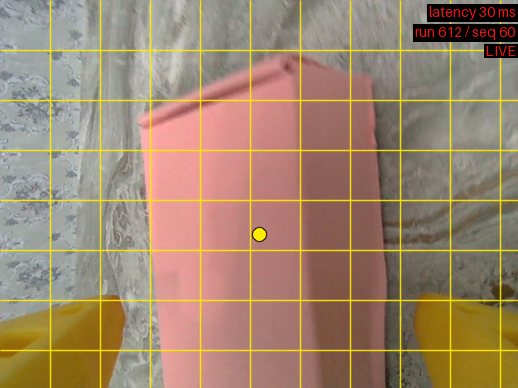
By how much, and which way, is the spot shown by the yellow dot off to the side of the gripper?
0.3 cm to the left
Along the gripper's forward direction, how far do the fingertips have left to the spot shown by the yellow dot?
2.1 cm
